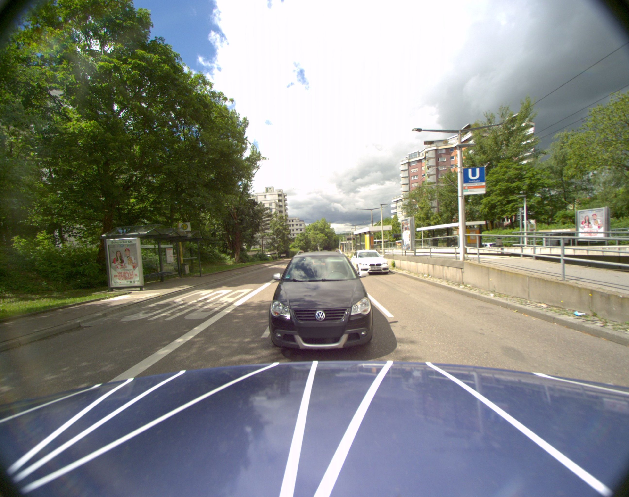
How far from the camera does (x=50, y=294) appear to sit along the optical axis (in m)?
9.71

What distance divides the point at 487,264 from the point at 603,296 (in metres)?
3.46

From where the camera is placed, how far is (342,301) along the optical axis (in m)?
3.34

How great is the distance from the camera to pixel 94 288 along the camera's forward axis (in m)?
11.0

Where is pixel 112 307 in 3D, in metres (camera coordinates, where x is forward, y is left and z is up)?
(6.86, 6.29, -1.74)

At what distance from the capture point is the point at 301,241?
71.5 m

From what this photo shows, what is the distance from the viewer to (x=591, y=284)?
15.6 ft

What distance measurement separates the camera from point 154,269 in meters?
16.8

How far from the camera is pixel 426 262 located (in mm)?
10116

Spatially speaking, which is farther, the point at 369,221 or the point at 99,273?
the point at 369,221

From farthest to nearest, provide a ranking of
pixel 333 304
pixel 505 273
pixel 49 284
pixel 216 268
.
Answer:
1. pixel 216 268
2. pixel 49 284
3. pixel 505 273
4. pixel 333 304

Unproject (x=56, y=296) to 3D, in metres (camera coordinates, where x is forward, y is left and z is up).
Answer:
(9.52, 11.18, -1.96)

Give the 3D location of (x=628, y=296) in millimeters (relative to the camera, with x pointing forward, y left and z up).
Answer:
(3892, -5504, -804)

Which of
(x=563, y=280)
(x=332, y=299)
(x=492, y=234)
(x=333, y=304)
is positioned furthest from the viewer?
(x=492, y=234)

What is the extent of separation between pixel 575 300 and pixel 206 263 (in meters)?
25.7

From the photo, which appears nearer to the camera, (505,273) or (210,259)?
(505,273)

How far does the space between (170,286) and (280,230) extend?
1308 inches

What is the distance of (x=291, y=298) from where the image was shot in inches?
138

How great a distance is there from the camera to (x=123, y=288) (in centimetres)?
907

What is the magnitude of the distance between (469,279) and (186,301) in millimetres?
9643

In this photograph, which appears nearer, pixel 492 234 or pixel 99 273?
pixel 99 273

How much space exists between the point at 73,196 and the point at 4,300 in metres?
4.60

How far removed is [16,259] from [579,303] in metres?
21.5
